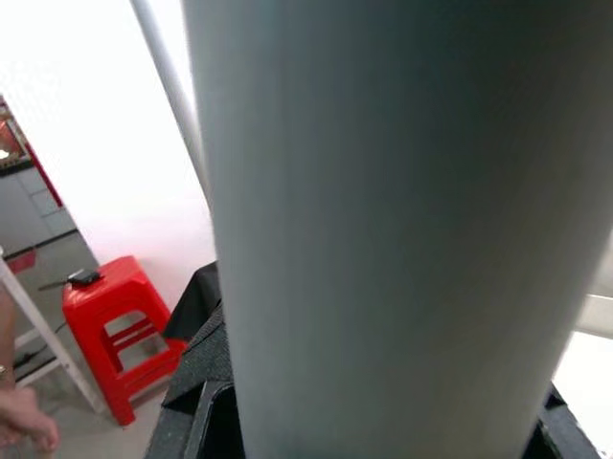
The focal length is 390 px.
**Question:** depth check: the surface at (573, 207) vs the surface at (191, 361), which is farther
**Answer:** surface at (191, 361)

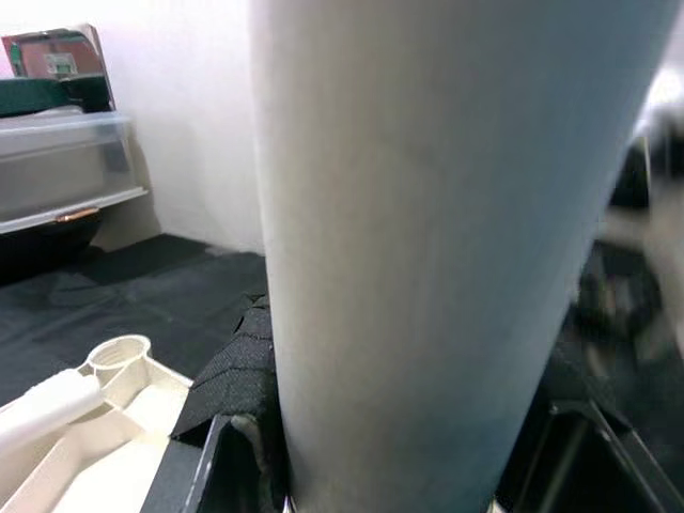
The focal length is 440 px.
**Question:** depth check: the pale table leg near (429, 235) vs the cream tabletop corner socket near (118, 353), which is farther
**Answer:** cream tabletop corner socket

